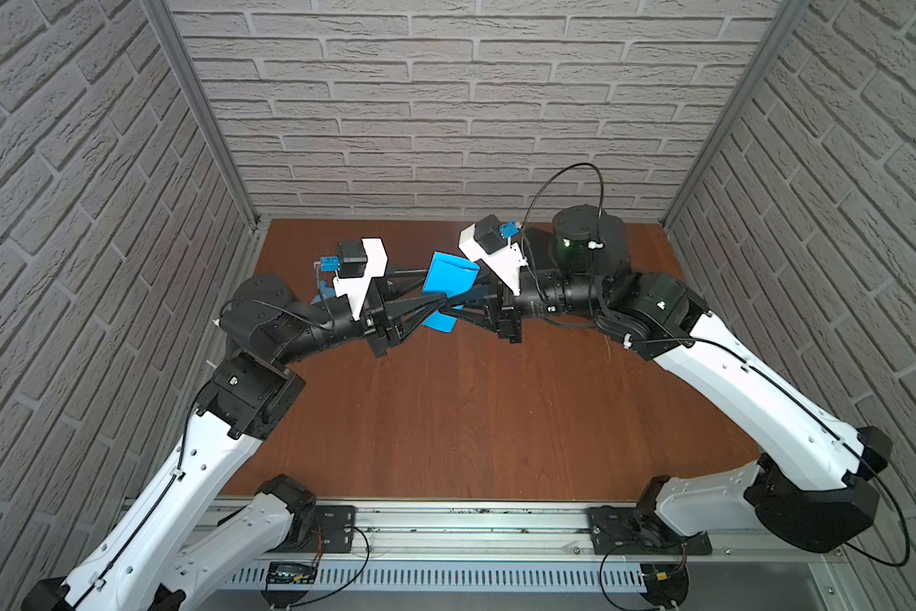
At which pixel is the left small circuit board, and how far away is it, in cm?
(302, 573), 72.0 cm
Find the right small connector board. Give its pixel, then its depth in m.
(666, 582), 0.710 m
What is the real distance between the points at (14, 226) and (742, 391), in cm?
86.0
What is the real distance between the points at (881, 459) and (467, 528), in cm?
58.9
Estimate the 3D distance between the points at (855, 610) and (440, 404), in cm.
74.4
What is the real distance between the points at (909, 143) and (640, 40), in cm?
46.6
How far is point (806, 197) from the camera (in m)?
0.799
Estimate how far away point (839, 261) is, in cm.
73.1
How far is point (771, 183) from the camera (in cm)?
88.7
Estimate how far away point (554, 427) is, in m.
0.874
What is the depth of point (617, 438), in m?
0.865
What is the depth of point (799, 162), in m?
0.816
